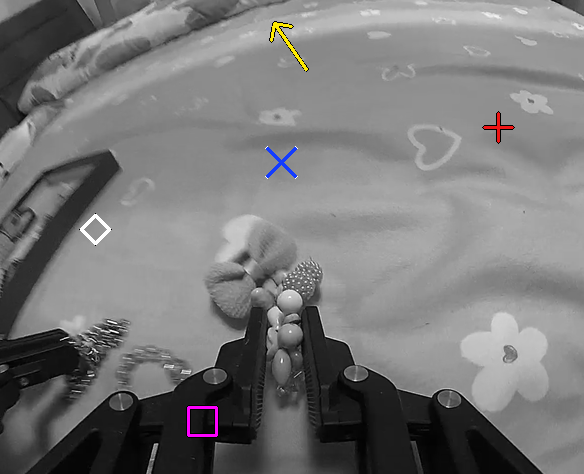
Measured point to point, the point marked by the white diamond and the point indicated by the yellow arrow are 55 cm apart.
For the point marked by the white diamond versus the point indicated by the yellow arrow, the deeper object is the point indicated by the yellow arrow.
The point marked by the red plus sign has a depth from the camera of 18 cm.
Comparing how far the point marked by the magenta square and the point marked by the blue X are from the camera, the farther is the point marked by the blue X.
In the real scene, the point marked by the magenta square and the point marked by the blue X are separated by 18 cm, point to point.
